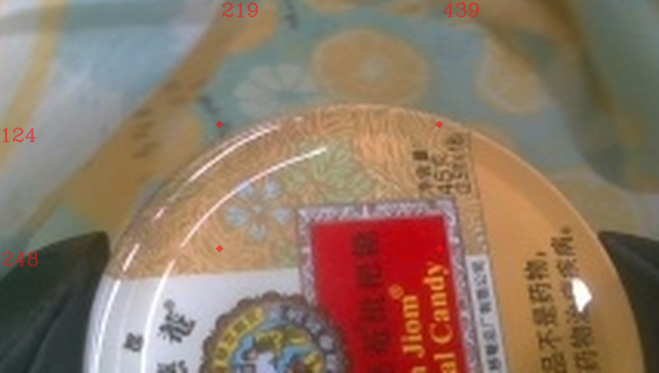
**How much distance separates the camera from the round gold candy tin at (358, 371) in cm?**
It's roughly 7.1 cm from the lens.

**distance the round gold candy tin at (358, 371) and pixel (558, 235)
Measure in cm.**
Best guess: 2.8 cm.

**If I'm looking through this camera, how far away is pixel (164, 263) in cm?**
That's 7.2 cm.

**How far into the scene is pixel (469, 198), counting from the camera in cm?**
Around 7.8 cm.

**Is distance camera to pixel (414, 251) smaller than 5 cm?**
nope

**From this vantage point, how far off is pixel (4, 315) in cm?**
About 7.0 cm from the camera.

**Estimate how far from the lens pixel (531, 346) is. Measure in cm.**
That's 7.4 cm.

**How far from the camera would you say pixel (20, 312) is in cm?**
The depth is 7.0 cm.

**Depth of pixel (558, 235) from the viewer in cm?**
I'd estimate 7.8 cm.

